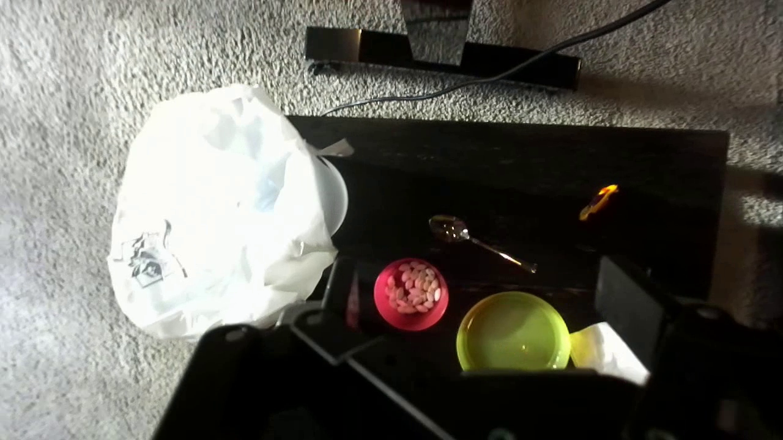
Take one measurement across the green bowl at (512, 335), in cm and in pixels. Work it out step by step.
True span ≈ 18.0 cm
Edges: (458, 331), (567, 330)
Span in the image = √((567 - 458)² + (331 - 330)²) = 109 px
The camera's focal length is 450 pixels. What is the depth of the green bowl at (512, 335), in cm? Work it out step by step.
Depth = focal length × true span / span in the image = 450 × 18.0 / 109 = 74.3 cm
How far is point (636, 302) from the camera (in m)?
0.135
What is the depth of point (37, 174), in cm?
131.0
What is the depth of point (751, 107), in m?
1.091
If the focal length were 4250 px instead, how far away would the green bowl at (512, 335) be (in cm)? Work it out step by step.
Depth = focal length × true span / span in the image = 4250 × 18.0 / 109 = 701.8 cm
